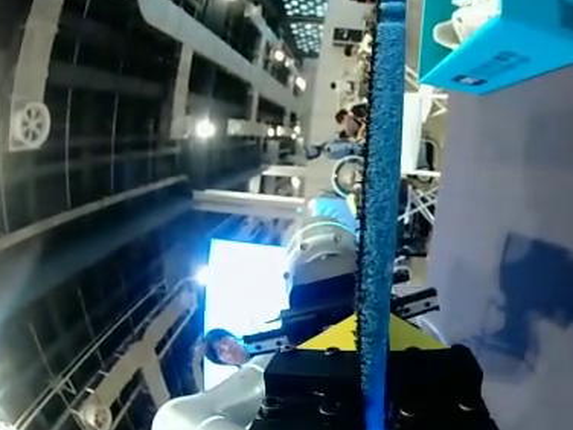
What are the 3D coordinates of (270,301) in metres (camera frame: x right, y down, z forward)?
(-0.113, 0.516, 1.902)

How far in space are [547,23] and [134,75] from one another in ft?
19.618

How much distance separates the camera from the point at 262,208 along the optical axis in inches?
268.98

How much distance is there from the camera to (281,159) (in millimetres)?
8081

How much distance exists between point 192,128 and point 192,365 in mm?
5475

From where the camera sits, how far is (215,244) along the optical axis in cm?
199.7

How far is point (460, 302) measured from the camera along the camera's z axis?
60.0 centimetres

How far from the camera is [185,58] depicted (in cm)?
589.2

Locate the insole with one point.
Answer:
[381, 127]

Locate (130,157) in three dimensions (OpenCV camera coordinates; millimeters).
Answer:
(-2878, -945, 5246)

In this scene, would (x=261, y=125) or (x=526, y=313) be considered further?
(x=261, y=125)

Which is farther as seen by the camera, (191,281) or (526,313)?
(191,281)

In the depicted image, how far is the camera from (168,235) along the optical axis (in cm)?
650.3

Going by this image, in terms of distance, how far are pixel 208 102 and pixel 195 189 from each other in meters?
1.983

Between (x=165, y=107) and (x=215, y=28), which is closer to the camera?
(x=165, y=107)

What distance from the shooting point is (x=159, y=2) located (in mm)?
4504

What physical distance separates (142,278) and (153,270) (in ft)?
1.104

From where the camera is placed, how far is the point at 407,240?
3141 mm
